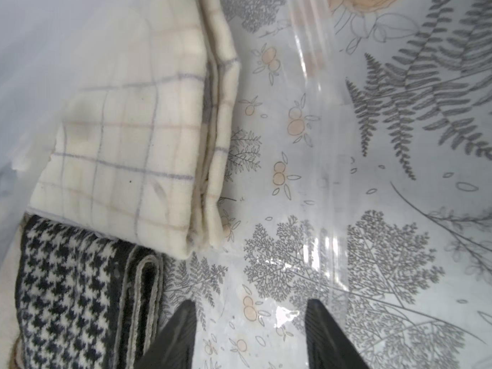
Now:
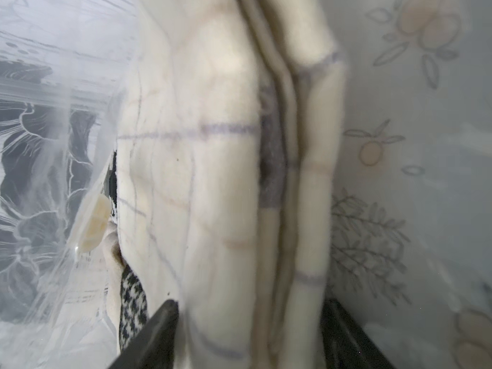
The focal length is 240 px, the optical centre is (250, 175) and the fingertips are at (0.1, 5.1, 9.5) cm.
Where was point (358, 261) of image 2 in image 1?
[242, 158]
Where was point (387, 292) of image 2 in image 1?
[253, 167]
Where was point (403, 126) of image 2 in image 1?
[262, 99]
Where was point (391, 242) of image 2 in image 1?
[255, 145]
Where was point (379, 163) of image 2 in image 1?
[252, 114]
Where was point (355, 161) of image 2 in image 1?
[243, 114]
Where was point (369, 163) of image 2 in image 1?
[249, 114]
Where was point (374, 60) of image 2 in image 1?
[253, 70]
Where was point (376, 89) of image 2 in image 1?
[253, 82]
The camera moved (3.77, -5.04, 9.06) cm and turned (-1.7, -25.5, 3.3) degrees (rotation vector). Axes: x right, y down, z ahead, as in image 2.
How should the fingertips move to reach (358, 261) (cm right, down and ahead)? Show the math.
In image 1: (242, 158)
Lens distortion: small
Without the rotation = (242, 158) rotated by (1.7, 25.5, -3.3) degrees = (354, 146)
Disparity in y = 146 - 261 = -115 px
Pixels from centre = 146 - 175 = -29 px
Depth = (focal length * move down - pixels from centre * move ahead) / disparity = (240 * (-5.04) - (-29) * 9.06) / (-115) = (-1209.6 - (-262.74)) / (-115) = -946.86 / (-115) = 8.2 cm
Right of the camera ~ 3.7 cm
Down from the camera ~ 2.7 cm
Offset = (right, down, depth) - fingertips = (3.7, 2.7, 8.2) - (0.1, 5.1, 9.5) = (3.6, -2.4, -1.3) cm
Between the fingers? no
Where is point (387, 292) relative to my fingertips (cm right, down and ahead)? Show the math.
In image 1: (253, 167)
Lens distortion: small
Without the rotation = (253, 167) rotated by (1.7, 25.5, -3.3) degrees = (367, 155)
Disparity in y = 155 - 292 = -137 px
Pixels from centre = 155 - 175 = -20 px
Depth = (focal length * move down - pixels from centre * move ahead) / disparity = (240 * (-5.04) - (-20) * 9.06) / (-137) = (-1209.6 - (-181.2)) / (-137) = -1028.4 / (-137) = 7.5 cm
Right of the camera ~ 4.3 cm
Down from the camera ~ 3.4 cm
Offset = (right, down, depth) - fingertips = (4.3, 3.4, 7.5) - (0.1, 5.1, 9.5) = (4.2, -1.7, -2.0) cm
Between the fingers? no
